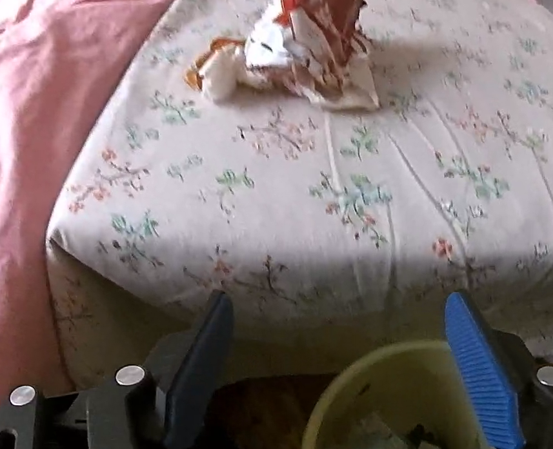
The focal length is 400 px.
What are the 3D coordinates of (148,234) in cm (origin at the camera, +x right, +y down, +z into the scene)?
(-7.1, 0.6, 21.2)

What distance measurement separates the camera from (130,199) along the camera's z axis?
22.5 centimetres

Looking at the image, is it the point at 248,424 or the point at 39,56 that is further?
the point at 248,424

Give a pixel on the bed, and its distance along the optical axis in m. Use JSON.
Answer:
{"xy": [404, 189], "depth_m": 0.222}

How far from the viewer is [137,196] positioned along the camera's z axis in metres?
0.226

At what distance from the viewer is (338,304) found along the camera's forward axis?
22.7 cm

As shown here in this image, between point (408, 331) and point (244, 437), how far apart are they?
271 mm

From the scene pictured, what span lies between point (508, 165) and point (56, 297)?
1.015ft

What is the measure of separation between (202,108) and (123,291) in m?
0.143

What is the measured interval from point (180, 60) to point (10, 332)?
256mm

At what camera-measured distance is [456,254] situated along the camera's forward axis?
0.645ft

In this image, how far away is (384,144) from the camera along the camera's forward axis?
249 millimetres

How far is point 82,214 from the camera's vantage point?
0.719 feet

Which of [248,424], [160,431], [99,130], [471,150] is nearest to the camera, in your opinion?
[160,431]

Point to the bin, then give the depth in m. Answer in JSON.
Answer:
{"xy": [340, 395], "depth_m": 0.325}

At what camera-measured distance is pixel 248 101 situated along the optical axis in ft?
0.926

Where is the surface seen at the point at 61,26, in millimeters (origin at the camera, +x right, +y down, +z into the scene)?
(-218, -184, 312)

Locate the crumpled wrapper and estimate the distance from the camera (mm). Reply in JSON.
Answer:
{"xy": [308, 40], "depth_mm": 243}

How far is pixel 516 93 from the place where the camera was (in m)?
0.284
